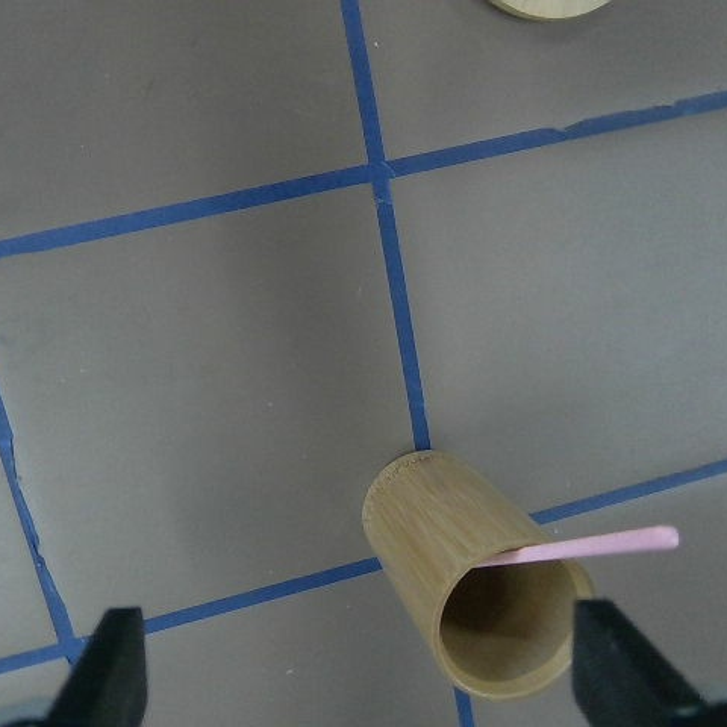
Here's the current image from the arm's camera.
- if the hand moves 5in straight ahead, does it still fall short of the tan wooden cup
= Yes
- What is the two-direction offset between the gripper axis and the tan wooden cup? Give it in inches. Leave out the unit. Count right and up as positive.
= +3.6, -4.2
